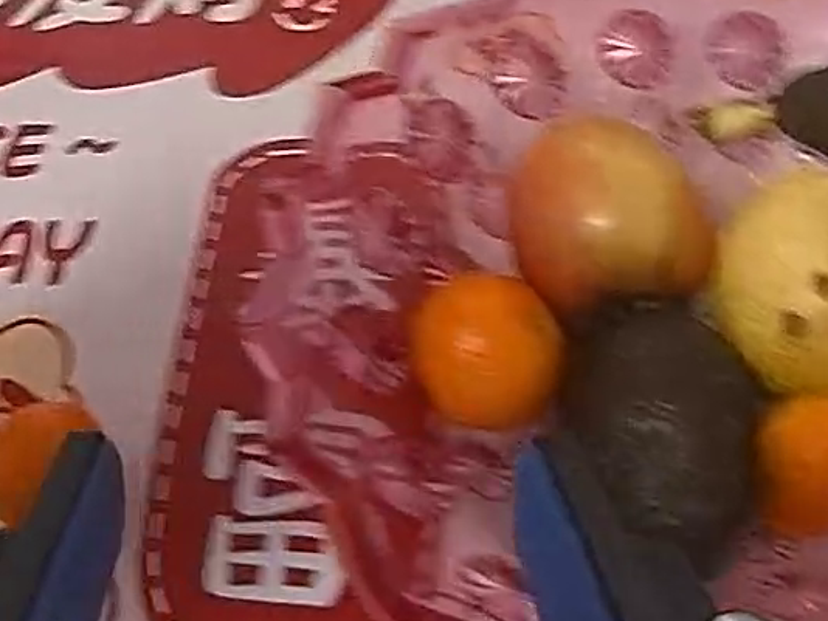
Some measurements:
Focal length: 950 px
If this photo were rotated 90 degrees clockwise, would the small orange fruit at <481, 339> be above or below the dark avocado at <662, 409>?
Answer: Above.
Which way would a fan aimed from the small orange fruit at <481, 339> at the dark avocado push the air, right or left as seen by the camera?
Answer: Right.
